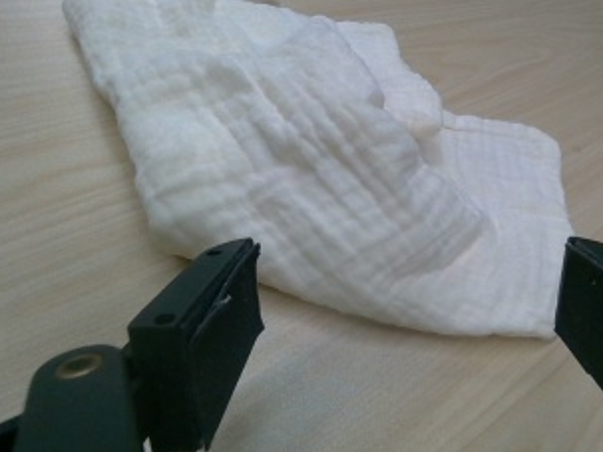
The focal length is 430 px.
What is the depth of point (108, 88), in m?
0.17
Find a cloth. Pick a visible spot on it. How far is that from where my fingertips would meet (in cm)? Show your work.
Where the fingertips would meet: at (403, 265), depth ≈ 11.4 cm
Cloth: at (343, 178), depth ≈ 14.6 cm
Ahead = object depth − fingertip depth = 14.6 − 11.4 = 3.2 cm
Right of the fingertips ≈ -1.7 cm
Down from the fingertips ≈ -2.7 cm
Distance = √(ahead² + right² + down²) = √(3.2² + (-1.7)² + (-2.7)²) = 4.5 cm
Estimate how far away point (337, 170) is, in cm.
14.7
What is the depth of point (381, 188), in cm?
14.7
